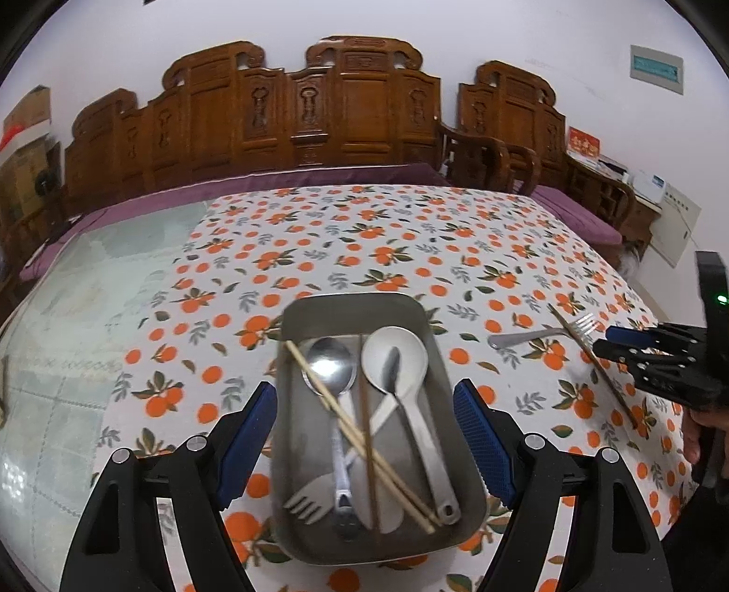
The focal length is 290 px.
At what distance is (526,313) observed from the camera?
327 millimetres

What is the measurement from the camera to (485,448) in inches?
3.12

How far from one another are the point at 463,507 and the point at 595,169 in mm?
1800

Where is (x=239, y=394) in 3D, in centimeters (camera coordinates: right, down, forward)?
(-11.1, 8.7, 22.9)

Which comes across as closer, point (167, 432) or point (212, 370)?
point (167, 432)

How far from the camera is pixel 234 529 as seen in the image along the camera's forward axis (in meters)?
0.14

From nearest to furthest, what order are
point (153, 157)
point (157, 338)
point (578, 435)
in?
point (578, 435) < point (157, 338) < point (153, 157)

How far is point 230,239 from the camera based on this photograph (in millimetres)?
438

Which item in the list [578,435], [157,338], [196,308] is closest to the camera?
[578,435]

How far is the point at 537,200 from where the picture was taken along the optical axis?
3.146 ft

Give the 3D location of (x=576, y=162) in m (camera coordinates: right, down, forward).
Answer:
(1.151, -0.748, 1.131)

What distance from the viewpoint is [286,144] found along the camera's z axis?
1.10 meters

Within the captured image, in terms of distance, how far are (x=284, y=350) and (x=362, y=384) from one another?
7.1 centimetres

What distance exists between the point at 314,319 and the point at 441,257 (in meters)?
0.23

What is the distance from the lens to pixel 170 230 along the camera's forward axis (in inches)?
18.94

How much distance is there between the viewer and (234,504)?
155mm

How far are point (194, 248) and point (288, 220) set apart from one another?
0.567ft

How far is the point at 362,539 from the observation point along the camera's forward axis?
0.469 ft

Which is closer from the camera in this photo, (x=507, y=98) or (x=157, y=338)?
(x=157, y=338)

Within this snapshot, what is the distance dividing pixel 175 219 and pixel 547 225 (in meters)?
0.84

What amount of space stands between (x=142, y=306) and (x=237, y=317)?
165 millimetres

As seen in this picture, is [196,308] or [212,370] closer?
[212,370]

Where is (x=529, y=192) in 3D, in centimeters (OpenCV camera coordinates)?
(53.6, -34.5, 78.8)
